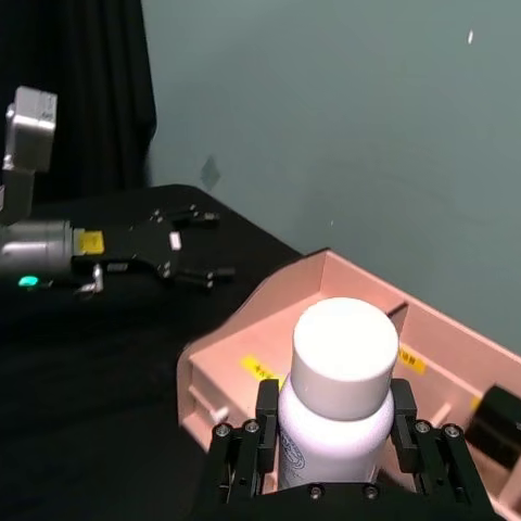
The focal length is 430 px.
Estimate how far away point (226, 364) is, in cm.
36.8
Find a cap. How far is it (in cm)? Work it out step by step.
Location: (344, 339)
Edge pixels: (339, 419), (349, 298)
Span in the image = sqrt((349 - 339)^2 + (419 - 298)^2) = 121 px
Real span: about 3.8 cm
Distance = focal length * real span / span in the image = 430 * 3.8 / 121 = 13.5 cm
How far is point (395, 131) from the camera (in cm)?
55.2
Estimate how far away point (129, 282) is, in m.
0.584
